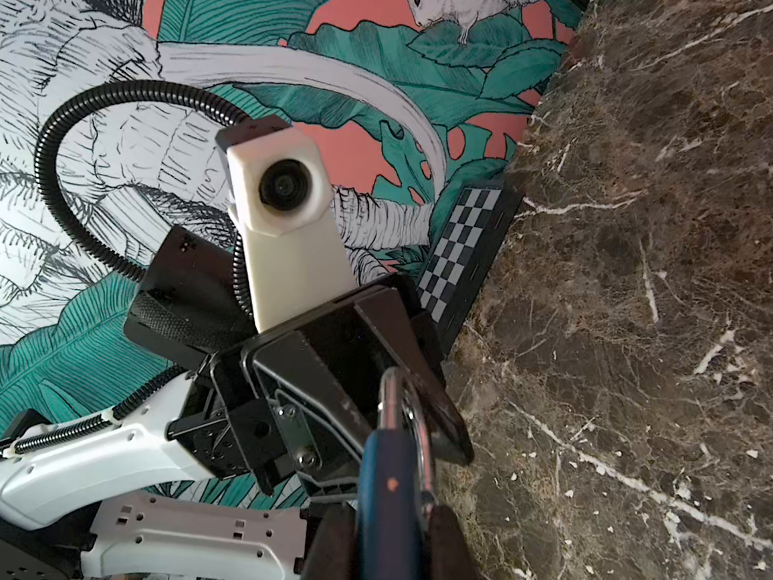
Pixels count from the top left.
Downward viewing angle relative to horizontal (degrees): 21
